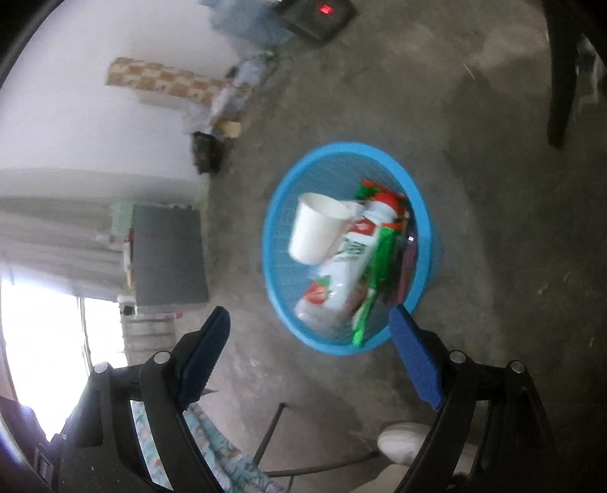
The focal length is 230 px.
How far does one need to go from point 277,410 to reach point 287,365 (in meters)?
0.213

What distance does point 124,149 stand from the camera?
940 mm

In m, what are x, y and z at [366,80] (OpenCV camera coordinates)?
(0.146, -0.436, 0.473)

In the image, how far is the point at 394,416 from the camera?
0.392 metres

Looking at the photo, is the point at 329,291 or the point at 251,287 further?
the point at 251,287

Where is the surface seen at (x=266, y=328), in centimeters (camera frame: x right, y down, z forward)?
(-14.5, 26.2, 74.3)

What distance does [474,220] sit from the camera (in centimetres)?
31.9

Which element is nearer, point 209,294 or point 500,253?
point 500,253

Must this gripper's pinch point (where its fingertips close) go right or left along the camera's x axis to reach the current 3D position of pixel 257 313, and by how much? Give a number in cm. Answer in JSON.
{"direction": "left", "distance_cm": 18.3}

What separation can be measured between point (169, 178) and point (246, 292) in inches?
33.43

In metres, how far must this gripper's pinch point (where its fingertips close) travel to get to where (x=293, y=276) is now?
0.282

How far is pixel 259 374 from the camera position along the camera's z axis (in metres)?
0.783

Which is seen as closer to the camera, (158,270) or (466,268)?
(466,268)

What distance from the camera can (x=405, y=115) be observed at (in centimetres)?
40.7

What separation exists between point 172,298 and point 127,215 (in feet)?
1.841

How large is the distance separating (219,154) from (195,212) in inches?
15.72

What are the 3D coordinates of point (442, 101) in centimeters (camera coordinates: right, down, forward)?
(26.7, -29.9, 34.2)

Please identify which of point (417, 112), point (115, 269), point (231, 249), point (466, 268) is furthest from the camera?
point (115, 269)

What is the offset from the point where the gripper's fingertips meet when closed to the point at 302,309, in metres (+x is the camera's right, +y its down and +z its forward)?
(-0.010, 0.040, 0.167)

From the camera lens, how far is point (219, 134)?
42.00 inches

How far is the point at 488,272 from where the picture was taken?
299 millimetres

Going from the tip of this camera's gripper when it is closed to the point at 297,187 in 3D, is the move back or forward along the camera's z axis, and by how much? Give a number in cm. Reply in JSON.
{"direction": "forward", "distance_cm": 23.9}

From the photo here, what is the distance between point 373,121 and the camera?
1.528ft

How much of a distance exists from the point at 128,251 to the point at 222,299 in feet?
2.095

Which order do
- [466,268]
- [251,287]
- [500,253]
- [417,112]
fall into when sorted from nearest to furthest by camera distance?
[500,253]
[466,268]
[417,112]
[251,287]

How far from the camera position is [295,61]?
694 mm

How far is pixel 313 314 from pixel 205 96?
134.1cm
